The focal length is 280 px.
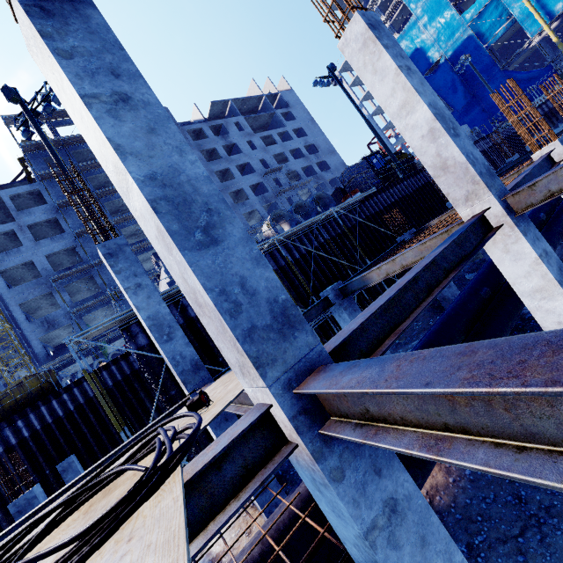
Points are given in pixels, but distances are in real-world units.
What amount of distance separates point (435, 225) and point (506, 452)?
10.6m

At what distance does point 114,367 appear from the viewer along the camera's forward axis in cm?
1638

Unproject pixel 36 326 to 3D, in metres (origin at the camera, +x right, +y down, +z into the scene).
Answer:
(-24.49, 4.53, 28.14)

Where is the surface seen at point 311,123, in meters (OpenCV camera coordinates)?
(6.15, -31.99, 57.03)

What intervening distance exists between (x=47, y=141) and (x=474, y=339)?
56.5ft

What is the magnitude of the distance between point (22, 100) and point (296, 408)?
17.5m

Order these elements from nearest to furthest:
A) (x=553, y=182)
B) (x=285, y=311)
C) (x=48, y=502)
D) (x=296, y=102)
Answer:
(x=285, y=311), (x=553, y=182), (x=48, y=502), (x=296, y=102)

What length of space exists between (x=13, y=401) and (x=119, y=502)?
20.0 metres

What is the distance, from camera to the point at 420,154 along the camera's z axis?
5.24 metres

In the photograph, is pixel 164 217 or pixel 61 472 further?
pixel 61 472

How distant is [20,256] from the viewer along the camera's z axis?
2956 cm

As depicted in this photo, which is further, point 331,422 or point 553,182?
point 553,182

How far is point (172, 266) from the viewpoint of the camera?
2.50 meters

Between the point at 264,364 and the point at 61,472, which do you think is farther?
the point at 61,472

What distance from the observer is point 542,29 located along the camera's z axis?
36.9 m

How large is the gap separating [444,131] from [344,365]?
4.83 meters

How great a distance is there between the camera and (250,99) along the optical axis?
53.0 m

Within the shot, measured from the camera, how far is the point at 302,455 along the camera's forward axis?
2221 millimetres

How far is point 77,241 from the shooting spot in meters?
32.0

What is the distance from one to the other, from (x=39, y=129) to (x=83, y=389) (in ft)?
42.5

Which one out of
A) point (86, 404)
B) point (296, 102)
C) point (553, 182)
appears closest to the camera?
point (553, 182)

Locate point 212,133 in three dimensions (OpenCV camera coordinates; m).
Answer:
(-11.20, -24.04, 45.66)

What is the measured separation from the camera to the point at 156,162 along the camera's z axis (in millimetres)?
2348
